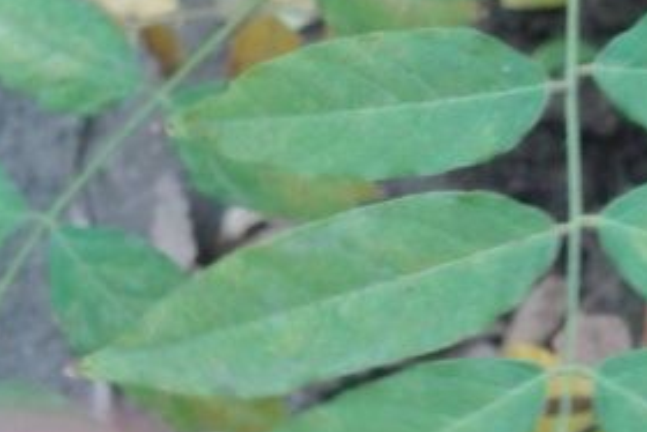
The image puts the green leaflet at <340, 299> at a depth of 0.270 m.
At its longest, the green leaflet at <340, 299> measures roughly 0.058 m.
